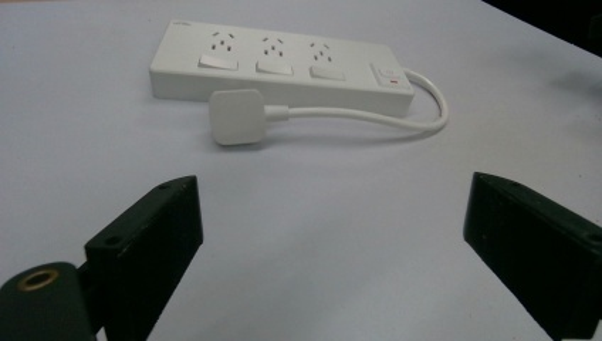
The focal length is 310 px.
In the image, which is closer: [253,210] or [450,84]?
[253,210]

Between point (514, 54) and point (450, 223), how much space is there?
0.35 metres

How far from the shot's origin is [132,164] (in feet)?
0.64

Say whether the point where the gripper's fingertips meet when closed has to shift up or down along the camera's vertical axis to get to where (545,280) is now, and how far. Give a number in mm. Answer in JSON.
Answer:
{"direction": "down", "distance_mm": 18}

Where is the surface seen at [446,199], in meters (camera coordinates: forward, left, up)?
(0.218, -0.103, -0.020)

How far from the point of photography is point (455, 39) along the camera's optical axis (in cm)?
42.1

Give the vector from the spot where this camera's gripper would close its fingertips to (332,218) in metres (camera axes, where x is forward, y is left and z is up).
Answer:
(0.078, -0.010, -0.022)

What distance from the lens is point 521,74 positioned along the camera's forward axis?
0.38 meters

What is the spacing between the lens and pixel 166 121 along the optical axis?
0.22 meters

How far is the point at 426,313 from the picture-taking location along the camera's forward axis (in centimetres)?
16.0

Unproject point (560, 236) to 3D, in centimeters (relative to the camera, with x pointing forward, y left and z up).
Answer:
(6.6, -5.6, -1.4)

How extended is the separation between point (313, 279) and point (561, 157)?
0.26 meters

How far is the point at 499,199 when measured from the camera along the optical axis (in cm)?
8.3

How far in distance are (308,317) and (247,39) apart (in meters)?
0.23

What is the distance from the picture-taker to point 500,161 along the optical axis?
257 mm

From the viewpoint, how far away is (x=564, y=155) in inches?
10.94

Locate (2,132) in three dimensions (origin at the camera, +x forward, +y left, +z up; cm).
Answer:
(19.4, 19.0, 2.4)

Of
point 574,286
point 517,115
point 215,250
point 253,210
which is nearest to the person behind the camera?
point 574,286

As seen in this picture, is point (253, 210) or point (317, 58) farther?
point (317, 58)

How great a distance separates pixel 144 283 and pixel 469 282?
17.4 centimetres

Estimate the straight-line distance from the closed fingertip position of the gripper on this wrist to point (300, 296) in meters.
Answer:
0.07

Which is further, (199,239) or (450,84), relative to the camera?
(450,84)

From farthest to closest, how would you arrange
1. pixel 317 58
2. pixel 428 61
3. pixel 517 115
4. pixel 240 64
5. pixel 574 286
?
pixel 428 61 → pixel 517 115 → pixel 317 58 → pixel 240 64 → pixel 574 286

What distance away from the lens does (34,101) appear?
217 millimetres

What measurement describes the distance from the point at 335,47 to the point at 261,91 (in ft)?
0.32

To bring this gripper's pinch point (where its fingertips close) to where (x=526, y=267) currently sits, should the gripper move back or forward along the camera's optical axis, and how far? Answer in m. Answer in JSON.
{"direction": "back", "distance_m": 0.038}
